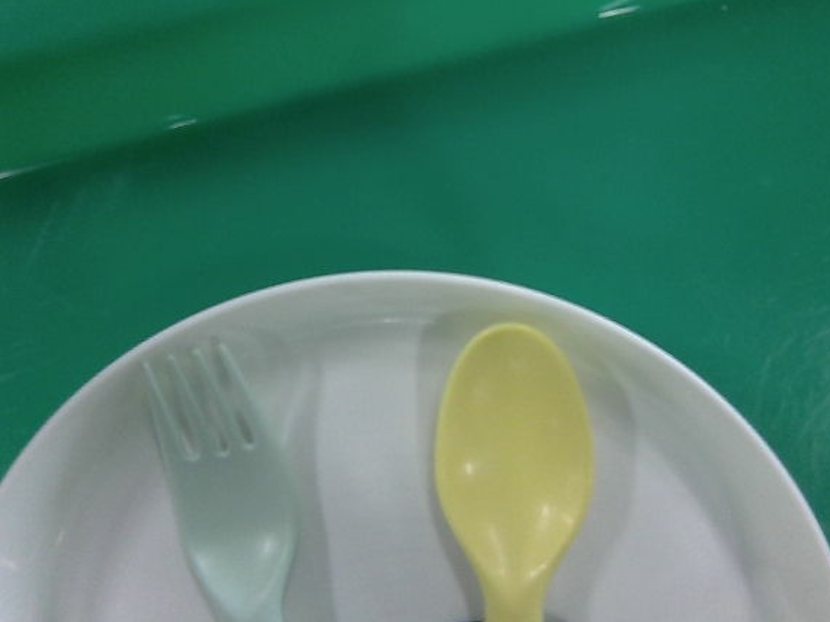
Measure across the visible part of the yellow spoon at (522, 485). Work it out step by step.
Actual span ≈ 3.3 cm
Edges: (435, 485), (592, 485)
Span in the image = 592 - 435 = 157 px
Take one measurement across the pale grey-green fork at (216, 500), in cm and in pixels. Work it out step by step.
Actual span ≈ 2.7 cm
Edges: (174, 511), (294, 480)
Span in the image = sqrt((294 - 174)^2 + (511 - 480)^2) = 124 px
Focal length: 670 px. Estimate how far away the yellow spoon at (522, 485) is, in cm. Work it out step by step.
Depth = focal length * actual span / span in the image = 670 * 3.3 / 157 = 14.1 cm
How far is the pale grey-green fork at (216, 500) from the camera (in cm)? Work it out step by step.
Depth = focal length * actual span / span in the image = 670 * 2.7 / 124 = 14.6 cm
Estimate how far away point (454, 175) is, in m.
0.153
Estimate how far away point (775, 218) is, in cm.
15.2
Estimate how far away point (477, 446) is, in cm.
14.1
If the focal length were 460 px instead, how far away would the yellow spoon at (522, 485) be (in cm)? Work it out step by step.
Depth = focal length * actual span / span in the image = 460 * 3.3 / 157 = 9.7 cm
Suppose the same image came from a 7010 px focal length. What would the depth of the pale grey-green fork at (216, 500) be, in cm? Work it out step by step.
Depth = focal length * actual span / span in the image = 7010 * 2.7 / 124 = 152.6 cm
